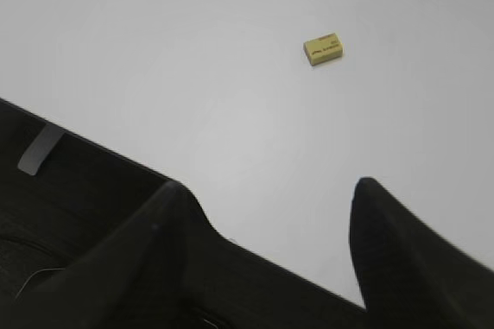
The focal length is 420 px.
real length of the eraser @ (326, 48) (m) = 0.033
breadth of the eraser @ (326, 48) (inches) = 0.9
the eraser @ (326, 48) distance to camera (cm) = 38.9
